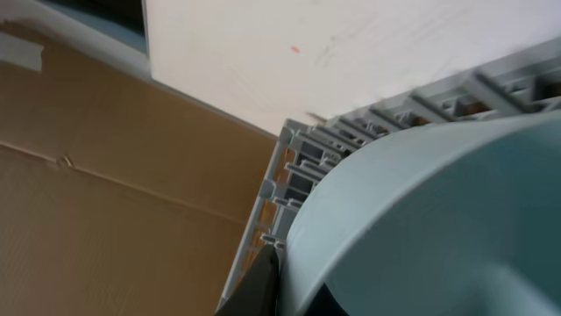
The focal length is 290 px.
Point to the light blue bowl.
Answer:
(421, 219)

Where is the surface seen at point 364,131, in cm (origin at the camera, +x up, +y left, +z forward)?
(3.3, -10.0, 34.8)

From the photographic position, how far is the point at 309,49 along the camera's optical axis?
0.334m

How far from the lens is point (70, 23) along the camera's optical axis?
545mm

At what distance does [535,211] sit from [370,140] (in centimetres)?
24.6

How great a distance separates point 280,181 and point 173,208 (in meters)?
0.271

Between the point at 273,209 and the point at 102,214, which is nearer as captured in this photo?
the point at 273,209

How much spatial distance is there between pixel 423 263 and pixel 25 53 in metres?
0.700

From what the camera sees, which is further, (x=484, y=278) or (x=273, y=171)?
(x=273, y=171)

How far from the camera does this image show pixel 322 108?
1.507 ft

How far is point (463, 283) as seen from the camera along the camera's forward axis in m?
0.135

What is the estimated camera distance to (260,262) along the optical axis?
78mm

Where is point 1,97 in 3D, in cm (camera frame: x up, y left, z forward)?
(10.7, 49.7, 49.8)

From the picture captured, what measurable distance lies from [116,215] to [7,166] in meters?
0.194

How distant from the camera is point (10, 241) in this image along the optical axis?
495mm

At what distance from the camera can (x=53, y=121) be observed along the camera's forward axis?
526 mm

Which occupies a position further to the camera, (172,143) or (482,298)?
(172,143)

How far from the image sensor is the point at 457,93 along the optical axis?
0.272 m
